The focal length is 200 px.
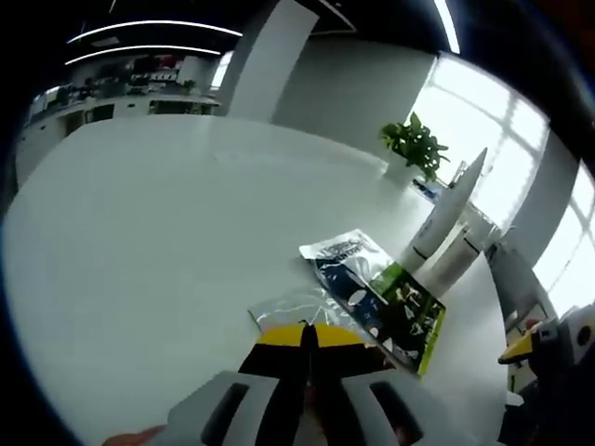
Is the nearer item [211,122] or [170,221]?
[170,221]

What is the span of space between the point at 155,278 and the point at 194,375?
0.222ft

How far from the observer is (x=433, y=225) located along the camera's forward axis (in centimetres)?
19.2

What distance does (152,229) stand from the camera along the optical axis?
0.126 m

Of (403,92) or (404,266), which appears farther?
(403,92)

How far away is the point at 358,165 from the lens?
74.1 cm

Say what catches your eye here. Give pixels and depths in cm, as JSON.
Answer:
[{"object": "foil sachet", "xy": [290, 309], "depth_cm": 12.7}, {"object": "green box", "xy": [410, 314], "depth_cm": 16.0}, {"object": "potted plant", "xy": [416, 144], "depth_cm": 74.6}, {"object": "white table", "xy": [167, 242], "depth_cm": 12.6}]

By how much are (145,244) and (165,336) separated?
0.249ft

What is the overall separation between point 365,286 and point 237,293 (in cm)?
11.3

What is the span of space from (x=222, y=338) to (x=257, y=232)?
10.5 centimetres

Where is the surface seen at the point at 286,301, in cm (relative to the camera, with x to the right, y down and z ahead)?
(-1.4, 4.7, 13.2)

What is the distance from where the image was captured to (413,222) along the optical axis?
0.419 m

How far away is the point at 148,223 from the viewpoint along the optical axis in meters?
0.129

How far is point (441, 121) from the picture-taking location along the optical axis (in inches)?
63.82

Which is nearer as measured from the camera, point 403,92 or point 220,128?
point 220,128

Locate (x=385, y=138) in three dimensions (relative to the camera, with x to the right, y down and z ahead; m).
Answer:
(0.414, -0.503, 0.894)

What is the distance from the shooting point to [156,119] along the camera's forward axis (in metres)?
0.400

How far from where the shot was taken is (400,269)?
0.215m
